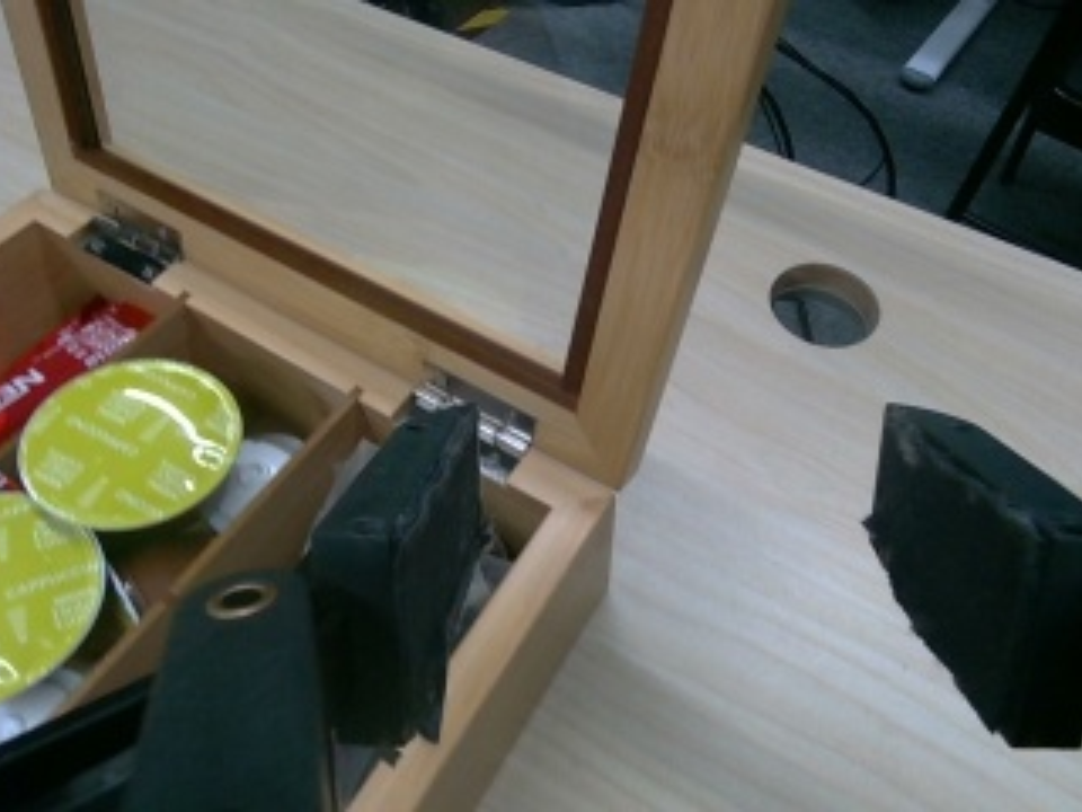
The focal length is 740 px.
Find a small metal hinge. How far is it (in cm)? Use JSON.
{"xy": [123, 238], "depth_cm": 24.2}
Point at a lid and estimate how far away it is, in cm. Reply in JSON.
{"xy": [373, 170], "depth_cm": 20.5}
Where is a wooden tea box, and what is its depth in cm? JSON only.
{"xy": [329, 329], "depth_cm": 22.0}
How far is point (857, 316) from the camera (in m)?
0.340
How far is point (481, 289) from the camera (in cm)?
20.0
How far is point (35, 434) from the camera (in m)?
0.196
